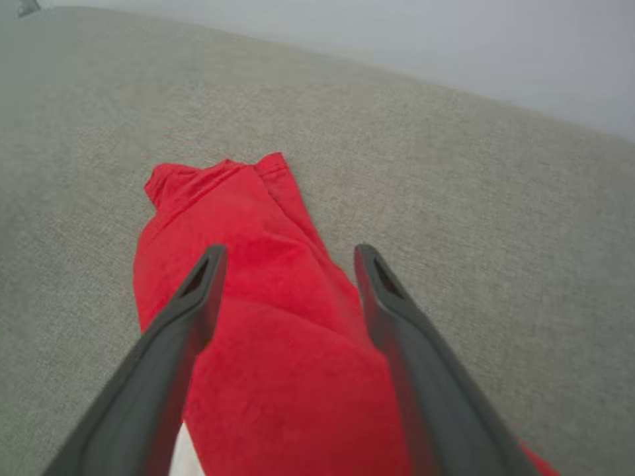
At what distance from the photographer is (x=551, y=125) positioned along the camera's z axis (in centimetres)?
33.3

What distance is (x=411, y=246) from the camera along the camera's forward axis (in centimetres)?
23.7

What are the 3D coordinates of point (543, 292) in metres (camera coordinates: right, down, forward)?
(0.150, 0.036, 0.225)

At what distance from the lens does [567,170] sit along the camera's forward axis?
0.955ft

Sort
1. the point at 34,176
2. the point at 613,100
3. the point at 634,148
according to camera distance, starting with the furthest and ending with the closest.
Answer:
1. the point at 613,100
2. the point at 634,148
3. the point at 34,176

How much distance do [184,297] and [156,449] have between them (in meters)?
0.035

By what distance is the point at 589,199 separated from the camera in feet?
0.896

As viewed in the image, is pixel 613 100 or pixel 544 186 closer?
pixel 544 186

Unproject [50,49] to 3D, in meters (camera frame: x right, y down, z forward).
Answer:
(-0.353, -0.251, 0.378)

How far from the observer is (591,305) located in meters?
0.222

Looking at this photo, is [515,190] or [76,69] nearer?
[515,190]

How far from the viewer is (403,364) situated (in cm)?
7.3

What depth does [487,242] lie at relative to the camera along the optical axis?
0.242m

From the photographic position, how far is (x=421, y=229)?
24.5 cm

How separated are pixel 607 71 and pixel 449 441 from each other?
54.1 cm

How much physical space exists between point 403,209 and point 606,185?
18.4 centimetres

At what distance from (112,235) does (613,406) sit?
0.349 meters

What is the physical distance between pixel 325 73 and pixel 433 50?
213 millimetres

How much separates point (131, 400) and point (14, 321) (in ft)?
0.781

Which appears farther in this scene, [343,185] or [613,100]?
[613,100]

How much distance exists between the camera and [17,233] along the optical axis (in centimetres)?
23.5

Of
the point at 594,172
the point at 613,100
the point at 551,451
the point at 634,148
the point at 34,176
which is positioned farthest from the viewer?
the point at 613,100

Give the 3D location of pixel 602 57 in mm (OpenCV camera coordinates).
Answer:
(345, -219, 398)
